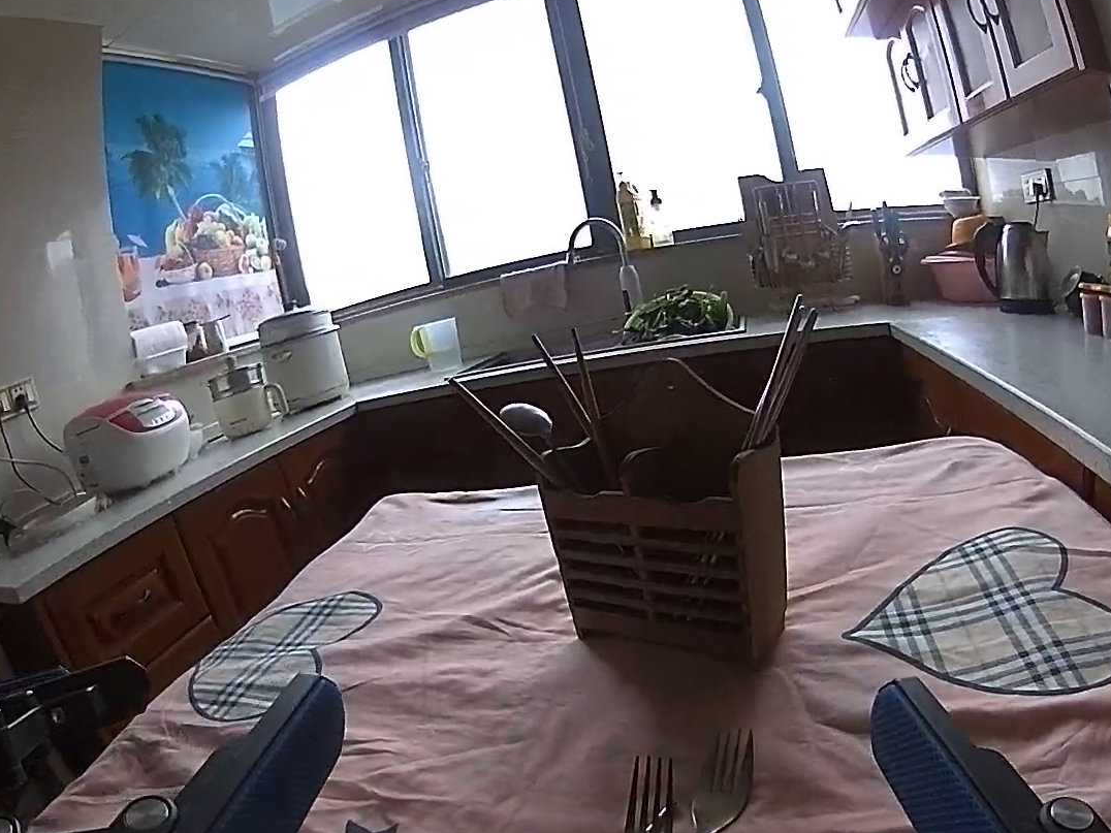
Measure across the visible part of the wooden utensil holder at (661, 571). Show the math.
True span ≈ 15.4 cm
Opposite edges: (565, 592), (784, 544)
Span in the image = √((784 − 565)² + (592 − 544)²) = 224 px
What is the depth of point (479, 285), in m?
2.049
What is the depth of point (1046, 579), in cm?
36.4
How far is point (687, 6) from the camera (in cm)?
173.4
